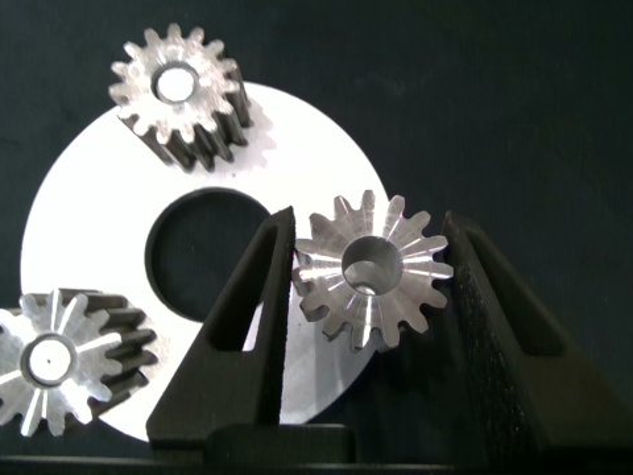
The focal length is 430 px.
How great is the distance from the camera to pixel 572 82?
0.604 feet

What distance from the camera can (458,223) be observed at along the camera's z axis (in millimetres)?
112

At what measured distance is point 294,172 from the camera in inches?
6.60

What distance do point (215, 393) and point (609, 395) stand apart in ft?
0.213

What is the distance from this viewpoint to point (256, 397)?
6.9 cm

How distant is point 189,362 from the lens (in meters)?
0.075

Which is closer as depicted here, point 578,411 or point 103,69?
point 578,411

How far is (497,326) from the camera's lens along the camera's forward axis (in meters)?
0.083

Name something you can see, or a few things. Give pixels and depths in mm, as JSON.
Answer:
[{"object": "white disc", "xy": [83, 198], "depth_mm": 161}, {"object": "smaller gear", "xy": [369, 268], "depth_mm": 118}]

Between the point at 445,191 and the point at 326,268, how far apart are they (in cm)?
8.6

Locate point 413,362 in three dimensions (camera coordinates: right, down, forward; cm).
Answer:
(3.7, 4.8, 16.3)

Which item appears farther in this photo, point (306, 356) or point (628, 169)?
point (628, 169)

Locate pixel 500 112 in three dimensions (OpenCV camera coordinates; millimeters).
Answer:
(79, -54, 180)

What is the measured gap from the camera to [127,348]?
0.139m

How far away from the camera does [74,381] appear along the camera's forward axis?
124mm

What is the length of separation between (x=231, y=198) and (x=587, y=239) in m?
0.147

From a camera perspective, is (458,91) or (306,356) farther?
(458,91)
